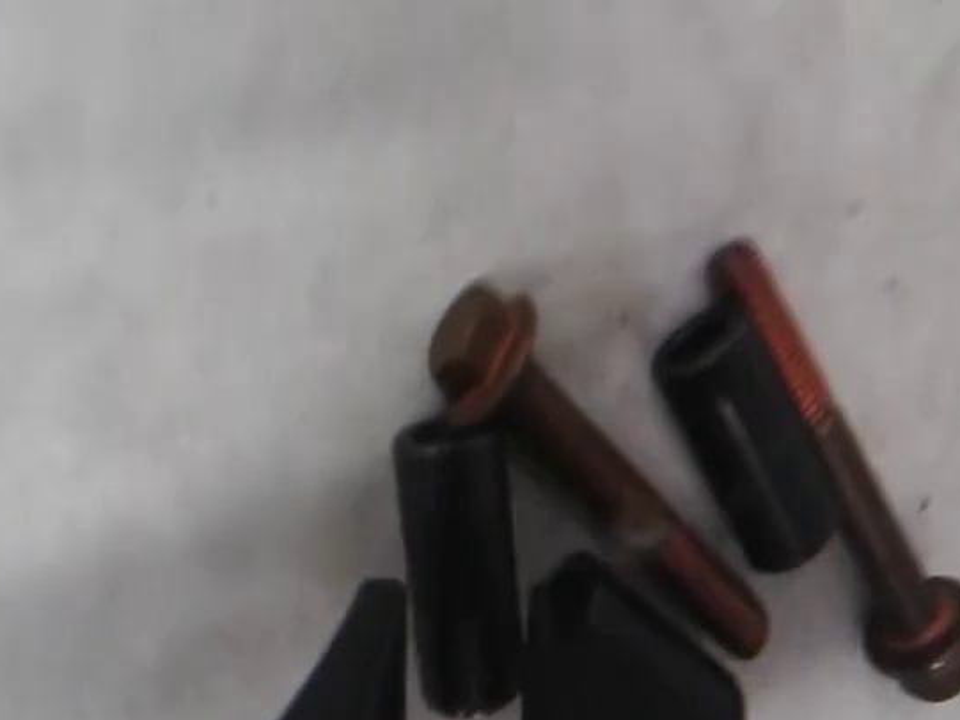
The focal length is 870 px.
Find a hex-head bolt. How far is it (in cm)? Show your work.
Position in the image: (923, 616)
Opposite edges: (762, 256), (950, 696)
Size in the image = √((950 - 762)² + (696 - 256)²) = 478 px
Actual size ≈ 8.0 cm
Depth = focal length × actual size / size in the image = 870 × 8.0 / 478 = 14.6 cm
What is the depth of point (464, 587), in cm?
11.1
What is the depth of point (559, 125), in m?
0.125
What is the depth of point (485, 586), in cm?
11.1
